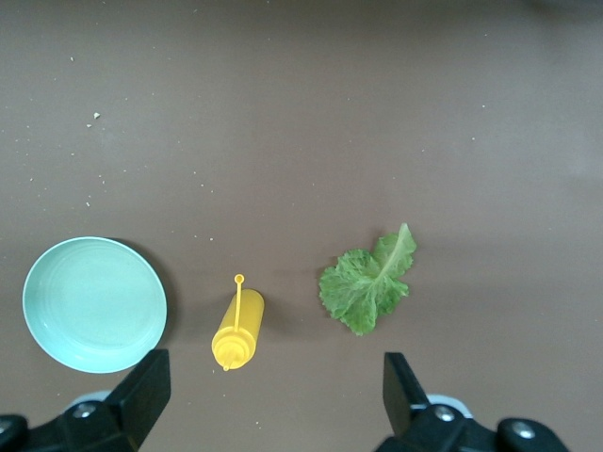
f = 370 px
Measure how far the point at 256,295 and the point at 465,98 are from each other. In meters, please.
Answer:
0.403 m
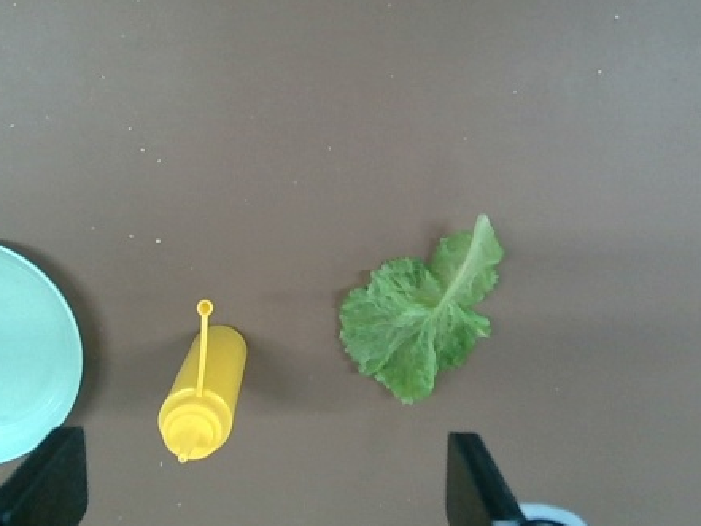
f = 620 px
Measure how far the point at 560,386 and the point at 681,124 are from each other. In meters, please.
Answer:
0.250 m
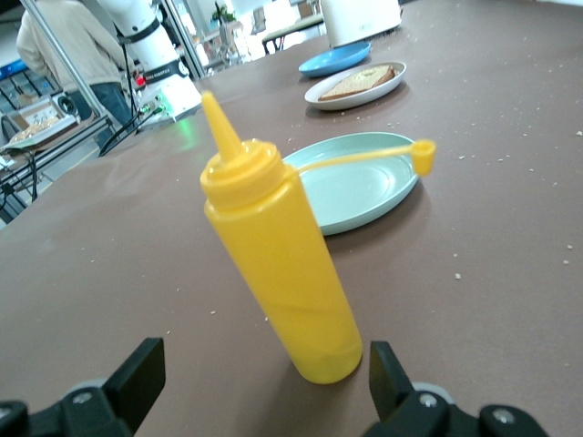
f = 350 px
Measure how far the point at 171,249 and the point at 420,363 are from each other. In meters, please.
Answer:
0.313 m
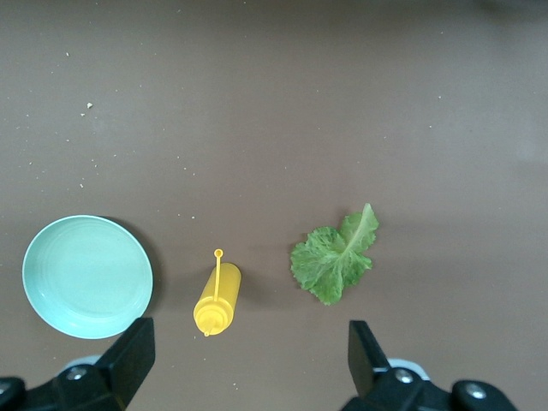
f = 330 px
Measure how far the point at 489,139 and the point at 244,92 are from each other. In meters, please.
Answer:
0.390 m
